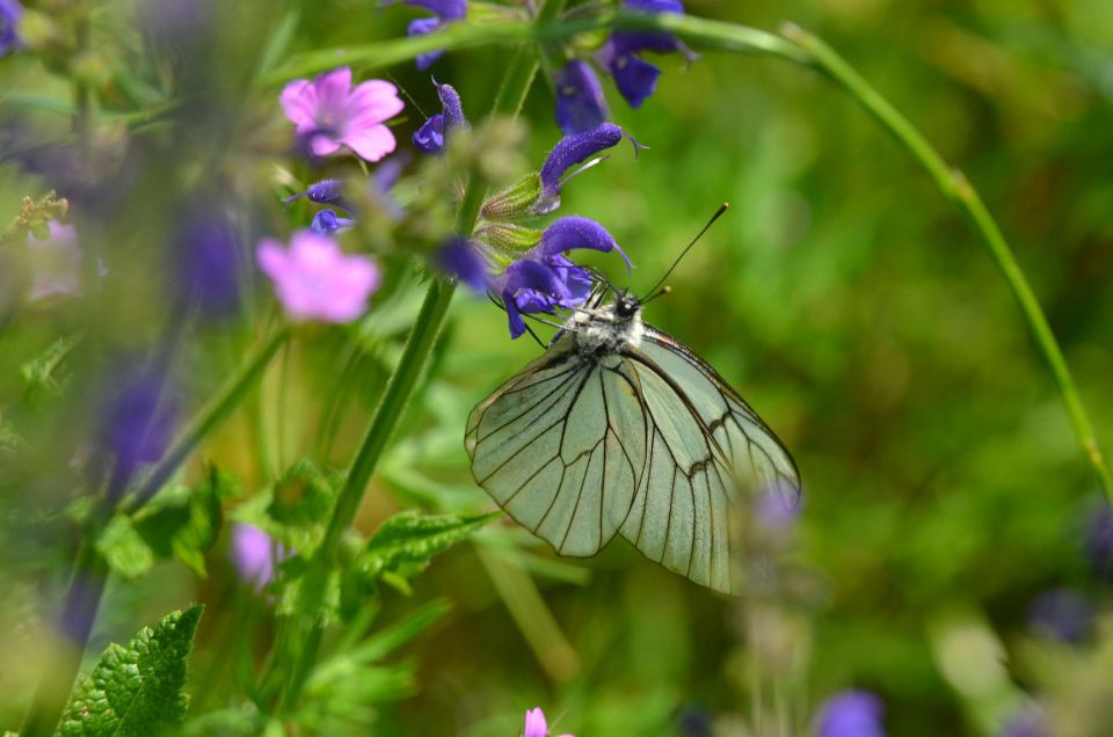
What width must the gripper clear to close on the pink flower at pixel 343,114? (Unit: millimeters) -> 16 millimeters.
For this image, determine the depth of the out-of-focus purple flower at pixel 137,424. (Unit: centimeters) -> 23.3 centimeters.
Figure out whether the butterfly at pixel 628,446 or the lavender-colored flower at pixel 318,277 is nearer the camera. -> The lavender-colored flower.
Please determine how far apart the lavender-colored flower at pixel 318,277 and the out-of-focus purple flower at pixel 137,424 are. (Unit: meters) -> 0.030 meters.
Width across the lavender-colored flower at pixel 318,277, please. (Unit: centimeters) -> 1.5 centimeters.
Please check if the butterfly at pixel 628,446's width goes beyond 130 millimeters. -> Nope.
